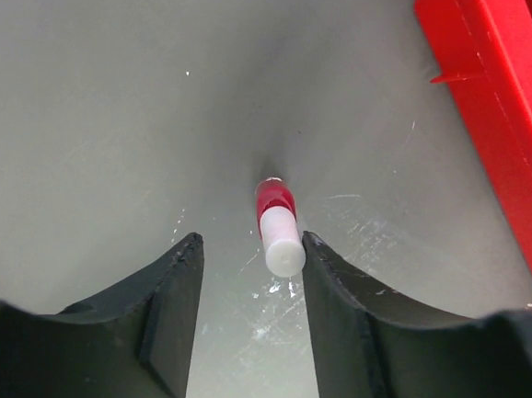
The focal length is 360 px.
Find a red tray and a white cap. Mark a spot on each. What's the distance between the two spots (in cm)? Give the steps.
Red tray: pixel (478, 17), depth ≈ 12.2 cm
White cap: pixel (282, 240), depth ≈ 12.9 cm
Difference in the image plane ≈ 10.2 cm
Depth difference = 12.9 − 12.2 = 0.7 cm
Total distance = √(difference in the image plane² + depth difference²) = √(10.2² + 0.7²) = 10.2 cm
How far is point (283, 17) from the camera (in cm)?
19.1
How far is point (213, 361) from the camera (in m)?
0.237
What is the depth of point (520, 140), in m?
0.137
